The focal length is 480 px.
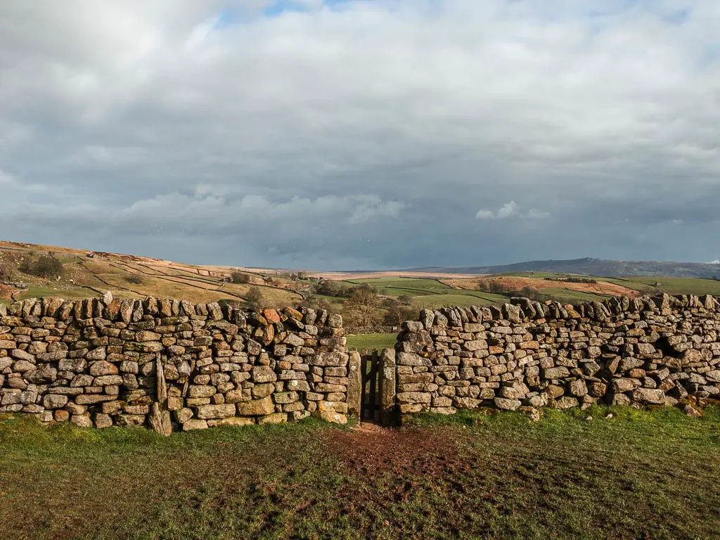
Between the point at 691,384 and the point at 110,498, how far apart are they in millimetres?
16246

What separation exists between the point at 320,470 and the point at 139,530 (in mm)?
3568

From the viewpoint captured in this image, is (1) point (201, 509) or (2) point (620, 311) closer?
(1) point (201, 509)

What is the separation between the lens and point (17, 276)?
37.6 m

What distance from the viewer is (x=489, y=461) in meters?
10.3

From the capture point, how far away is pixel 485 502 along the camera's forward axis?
27.1 feet

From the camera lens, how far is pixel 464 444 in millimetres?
11578

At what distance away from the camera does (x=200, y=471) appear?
31.8 feet

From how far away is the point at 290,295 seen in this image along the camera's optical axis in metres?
50.9

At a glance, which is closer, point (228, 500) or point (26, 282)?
point (228, 500)

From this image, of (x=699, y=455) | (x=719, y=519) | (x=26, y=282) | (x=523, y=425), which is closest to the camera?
(x=719, y=519)

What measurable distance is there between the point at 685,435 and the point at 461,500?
308 inches

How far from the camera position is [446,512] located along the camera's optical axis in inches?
313

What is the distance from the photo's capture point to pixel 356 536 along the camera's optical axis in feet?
23.6

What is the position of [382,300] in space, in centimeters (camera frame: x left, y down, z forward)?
(-241, 323, 5072)

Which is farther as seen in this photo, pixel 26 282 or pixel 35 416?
pixel 26 282

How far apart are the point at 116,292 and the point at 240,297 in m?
10.6

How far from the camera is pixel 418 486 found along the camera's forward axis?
898 centimetres

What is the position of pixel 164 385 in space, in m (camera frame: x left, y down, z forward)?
(5.00, 2.95, 12.27)

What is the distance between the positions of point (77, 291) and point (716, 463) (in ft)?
128

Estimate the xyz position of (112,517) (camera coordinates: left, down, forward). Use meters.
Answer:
(3.91, 3.92, 7.60)

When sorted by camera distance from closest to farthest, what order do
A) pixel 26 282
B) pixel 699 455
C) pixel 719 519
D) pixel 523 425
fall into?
pixel 719 519
pixel 699 455
pixel 523 425
pixel 26 282

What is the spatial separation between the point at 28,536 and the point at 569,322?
46.6ft
